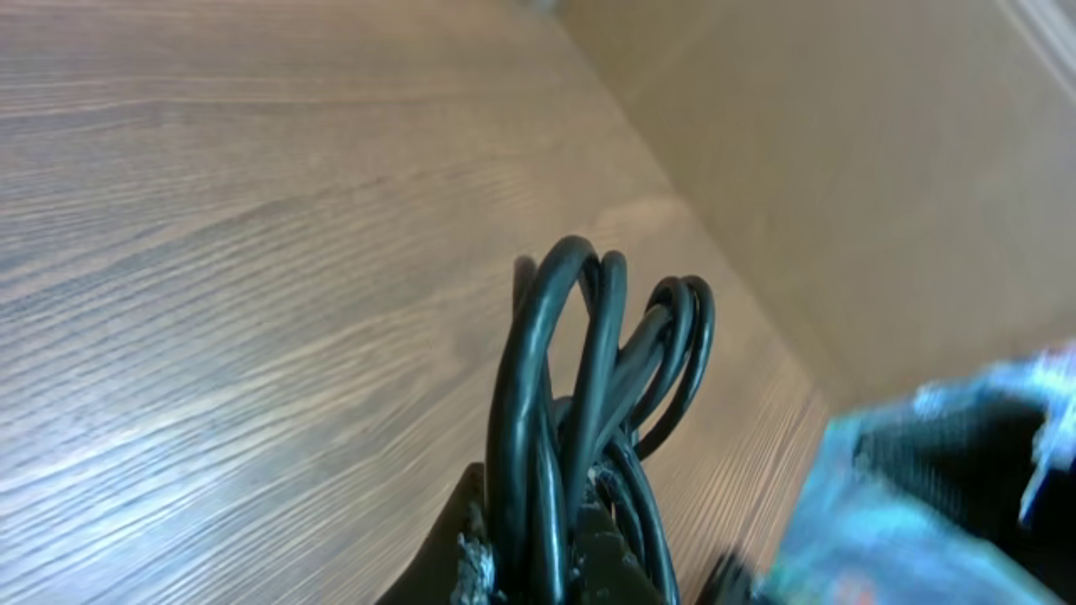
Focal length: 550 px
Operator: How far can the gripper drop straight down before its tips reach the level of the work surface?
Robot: The tips are 297 millimeters up.
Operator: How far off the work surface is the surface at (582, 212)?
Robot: It's 0 millimeters up.
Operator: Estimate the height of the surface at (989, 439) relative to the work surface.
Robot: Its height is 313 millimeters.
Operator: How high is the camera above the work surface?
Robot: It's 378 millimeters up.
